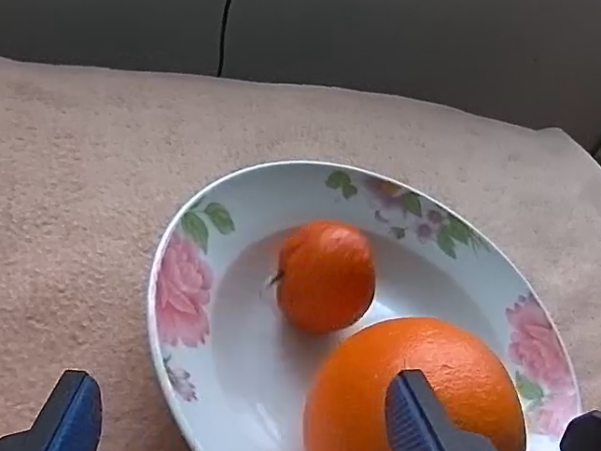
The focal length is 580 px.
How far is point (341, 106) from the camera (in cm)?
35.7
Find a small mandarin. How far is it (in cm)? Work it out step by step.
Pixel: (327, 275)
Endpoints: (323, 220), (323, 335)
Span in pixels = 335 − 220 = 115 px
Physical span ≈ 4.2 cm
Distance from the camera = focal length × physical span ÷ span in pixels = 580 × 4.2 ÷ 115 = 21.2 cm
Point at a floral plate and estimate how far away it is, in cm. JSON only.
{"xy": [180, 285], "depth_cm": 18.5}
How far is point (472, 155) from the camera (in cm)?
37.8
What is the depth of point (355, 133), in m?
0.34
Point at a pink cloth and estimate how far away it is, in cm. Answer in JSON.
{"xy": [68, 191], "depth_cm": 23.2}
